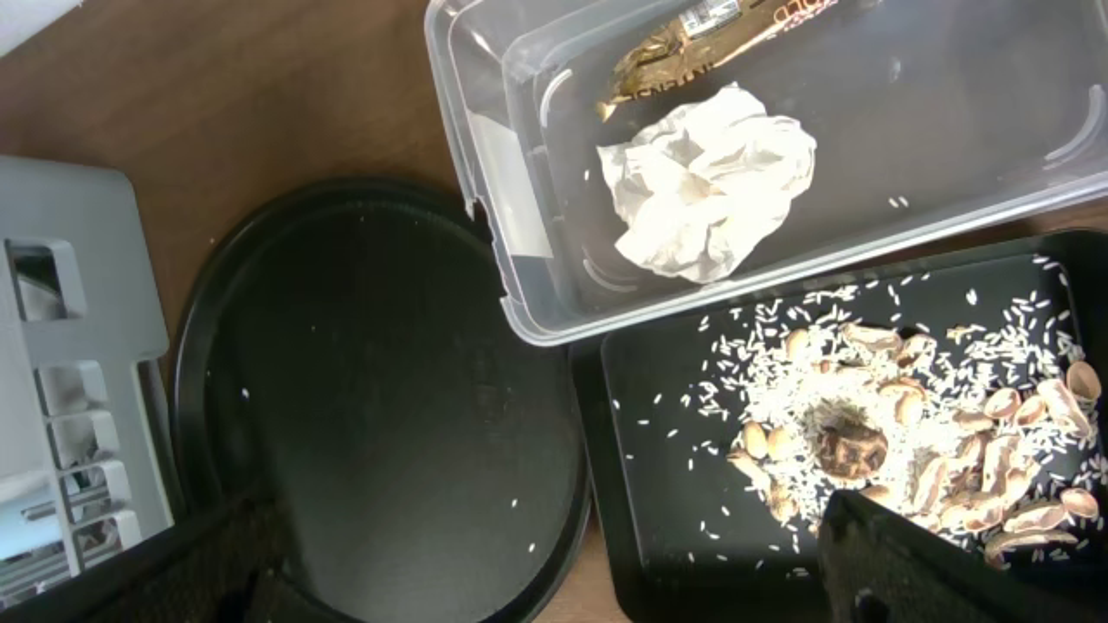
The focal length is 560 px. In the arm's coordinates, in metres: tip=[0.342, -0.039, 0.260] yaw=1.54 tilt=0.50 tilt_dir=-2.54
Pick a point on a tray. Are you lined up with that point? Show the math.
Tray: pixel (660, 495)
Where the gripper would land: (681, 354)
Gap right in the picture ≈ -0.011 m
Gap up in the picture ≈ -0.090 m
Picture right, in the arm's axes = (cos(yaw), sin(yaw)) = (cos(1.54), sin(1.54)) = (0.031, 1.000)
Picture up, in the arm's axes = (-sin(yaw), cos(yaw)) = (-1.000, 0.031)
Move = gap right × picture right + gap up × picture up = -0.011 × (0.031, 1.000) + (-0.090) × (-1.000, 0.031) = (0.090, -0.014) m
Target = tip + move = (0.342, -0.039) + (0.090, -0.014) = (0.432, -0.053) m
Length of the move = √(0.090² + (-0.014)²) = 0.091 m
Lined up (within 0.02 m)? 0.091 ≥ 0.02, so no
